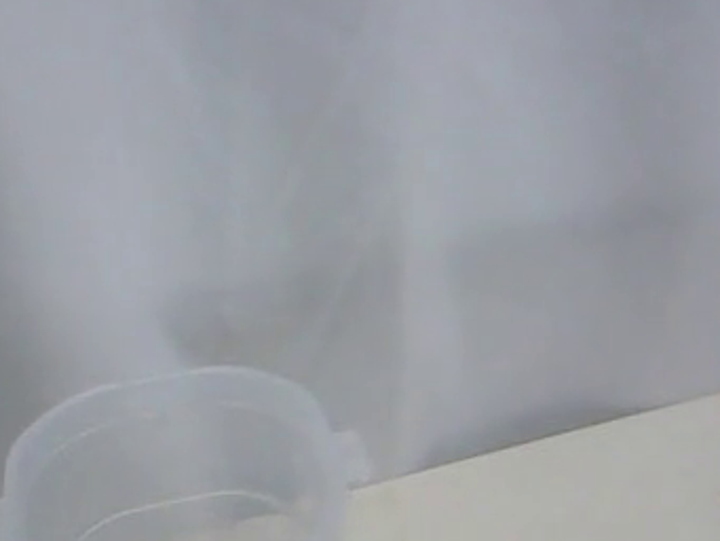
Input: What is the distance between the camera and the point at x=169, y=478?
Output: It's 0.288 m away.
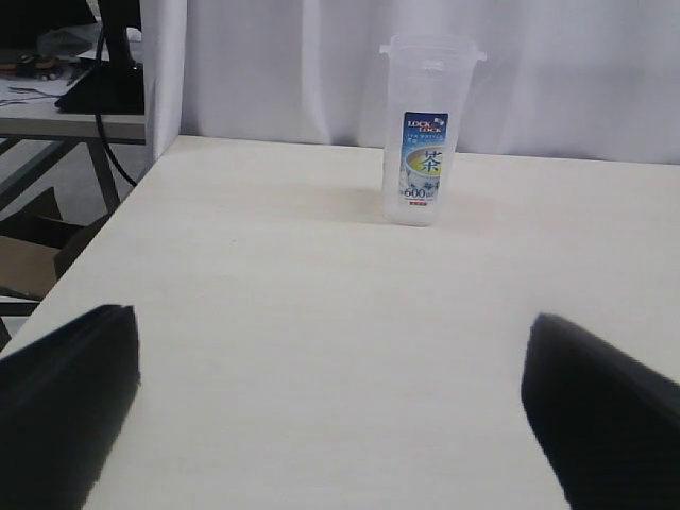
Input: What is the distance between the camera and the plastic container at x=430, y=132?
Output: It's 0.461 m away.
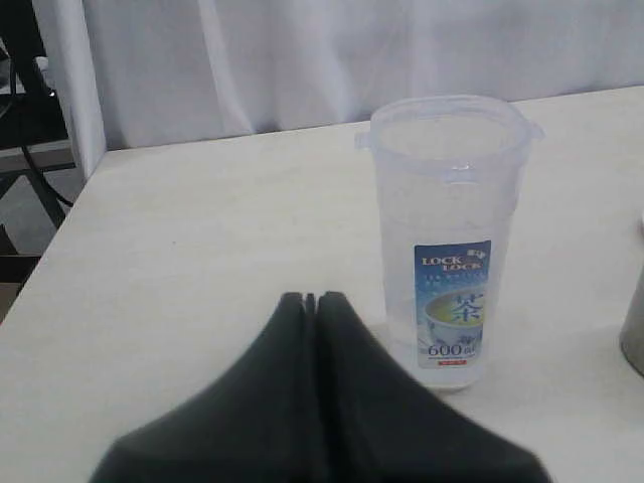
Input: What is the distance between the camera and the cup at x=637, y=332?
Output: It's 0.310 m away.
